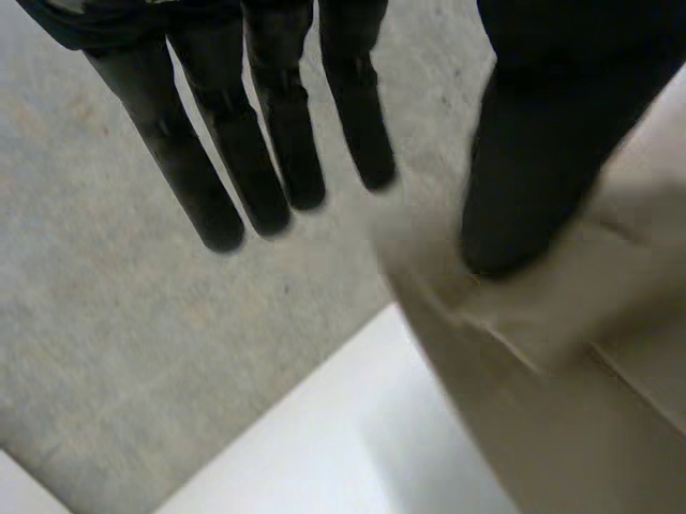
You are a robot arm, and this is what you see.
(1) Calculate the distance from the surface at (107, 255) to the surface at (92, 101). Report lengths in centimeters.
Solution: I'd say 17.8 centimeters.
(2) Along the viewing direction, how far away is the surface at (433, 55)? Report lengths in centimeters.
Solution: 53.0 centimeters, roughly.
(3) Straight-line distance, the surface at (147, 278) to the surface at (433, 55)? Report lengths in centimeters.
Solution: Best guess: 44.9 centimeters.
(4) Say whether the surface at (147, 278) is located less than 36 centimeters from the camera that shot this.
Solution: No.
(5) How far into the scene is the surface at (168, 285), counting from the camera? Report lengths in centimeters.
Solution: About 50.1 centimeters from the camera.
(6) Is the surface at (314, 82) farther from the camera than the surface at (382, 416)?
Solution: Yes.
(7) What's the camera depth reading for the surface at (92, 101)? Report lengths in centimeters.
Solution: 47.7 centimeters.
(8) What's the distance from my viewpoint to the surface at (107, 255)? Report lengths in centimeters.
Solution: The camera is 49.0 centimeters from the surface at (107, 255).
